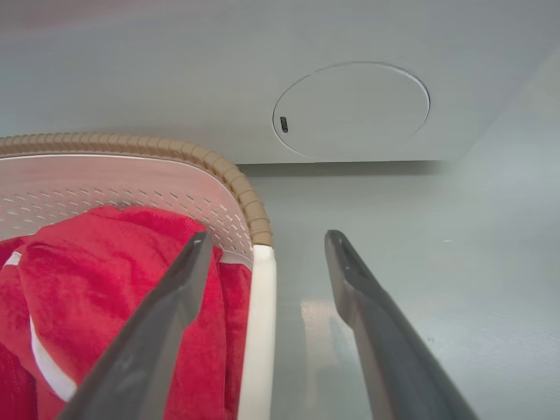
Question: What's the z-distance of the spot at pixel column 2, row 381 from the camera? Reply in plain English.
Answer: The camera is 0.148 m from the spot at pixel column 2, row 381.

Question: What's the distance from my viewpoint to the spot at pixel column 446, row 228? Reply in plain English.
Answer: 0.259 m or so.

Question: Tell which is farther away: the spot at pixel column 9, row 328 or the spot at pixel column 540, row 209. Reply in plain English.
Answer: The spot at pixel column 540, row 209 is the farther one.

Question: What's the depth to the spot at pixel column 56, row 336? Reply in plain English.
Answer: About 0.152 m from the camera.

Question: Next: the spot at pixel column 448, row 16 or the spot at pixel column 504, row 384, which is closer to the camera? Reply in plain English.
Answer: I'd say the spot at pixel column 448, row 16.

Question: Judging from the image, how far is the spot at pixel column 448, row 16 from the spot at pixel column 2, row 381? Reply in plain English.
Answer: It comes to 0.305 m.

